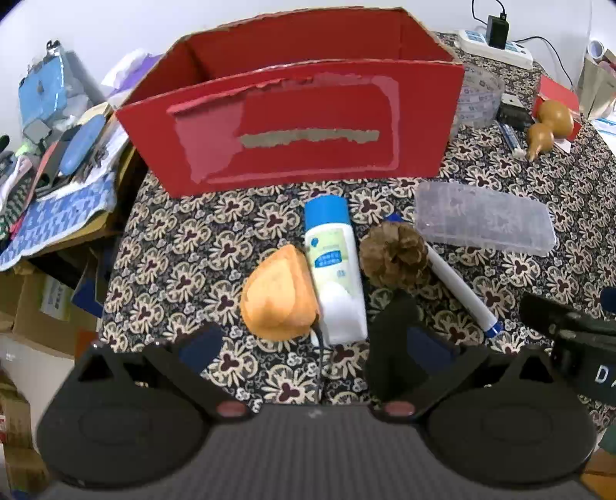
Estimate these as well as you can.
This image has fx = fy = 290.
Input: Which is further into the scene, the orange wedge at pixel (280, 294) or the blue cap at pixel (327, 212)?
(a) the blue cap
(b) the orange wedge
Output: (a) the blue cap
Input: The pine cone at pixel (395, 256) or the point at (216, 390), which one's closer?
(a) the pine cone at pixel (395, 256)
(b) the point at (216, 390)
Output: (b) the point at (216, 390)
Input: Would the point at (143, 89) be more than 36 cm from the camera in this shot?
(a) Yes
(b) No
Output: (b) No
Input: Find which of the point at (195, 304) and the point at (335, 373) lies farther from the camera.
(a) the point at (195, 304)
(b) the point at (335, 373)
Output: (a) the point at (195, 304)
Input: Which is closer: the point at (259, 188), the open red cardboard box at pixel (292, 127)?
(a) the point at (259, 188)
(b) the open red cardboard box at pixel (292, 127)
Output: (b) the open red cardboard box at pixel (292, 127)
Input: Please estimate how far the open red cardboard box at pixel (292, 127) lies from the blue cap at pixel (327, 212).
(a) 5.0 cm
(b) 2.2 cm
(c) 7.6 cm
(d) 3.3 cm
Output: (c) 7.6 cm
Input: Along the viewing direction, how far away is the point at (374, 40)?
(a) 56.0 cm
(b) 14.4 cm
(c) 28.4 cm
Output: (c) 28.4 cm
Input: distance the point at (143, 89) and the pine cone at pixel (395, 256)
(a) 47.0 cm
(b) 27.9 cm
(c) 79.1 cm
Output: (b) 27.9 cm
